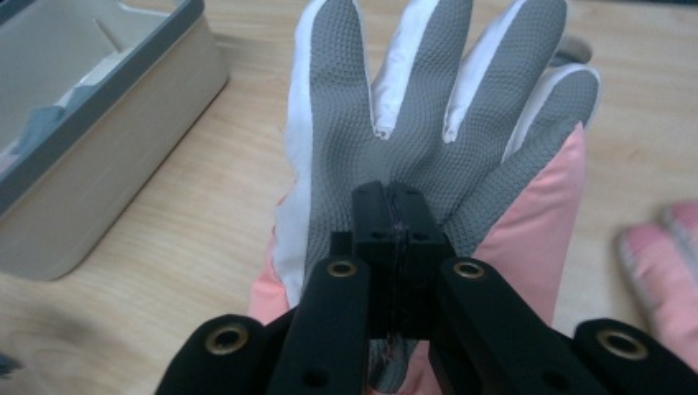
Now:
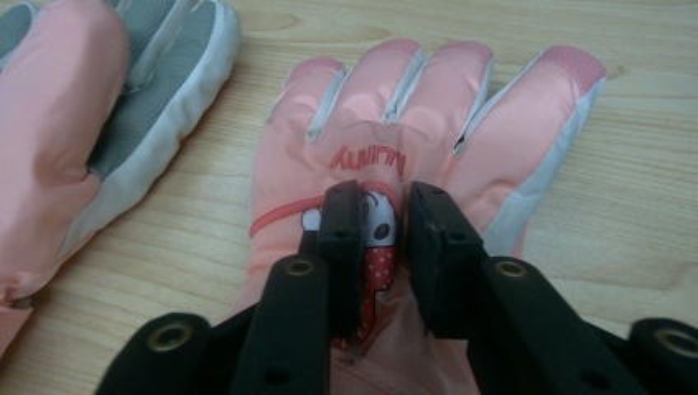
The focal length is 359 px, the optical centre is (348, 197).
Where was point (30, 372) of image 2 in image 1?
out of view
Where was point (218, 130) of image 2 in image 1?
hidden
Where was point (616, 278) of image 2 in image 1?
out of view
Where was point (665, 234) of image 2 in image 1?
out of view
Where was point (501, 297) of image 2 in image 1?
on the gripper
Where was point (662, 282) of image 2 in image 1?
out of view
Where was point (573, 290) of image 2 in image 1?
out of view
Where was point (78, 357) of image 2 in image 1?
out of view
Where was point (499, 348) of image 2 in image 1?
on the gripper
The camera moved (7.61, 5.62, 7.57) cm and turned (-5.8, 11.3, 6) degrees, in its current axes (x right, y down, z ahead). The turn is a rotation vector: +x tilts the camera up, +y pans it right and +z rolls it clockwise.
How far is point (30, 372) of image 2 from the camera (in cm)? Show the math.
Match in image 1: out of view, so can't triangulate
Depth by eye: about 12.2 cm
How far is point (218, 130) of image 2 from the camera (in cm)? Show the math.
Match in image 1: hidden, so can't triangulate
Depth by eye: about 16.3 cm
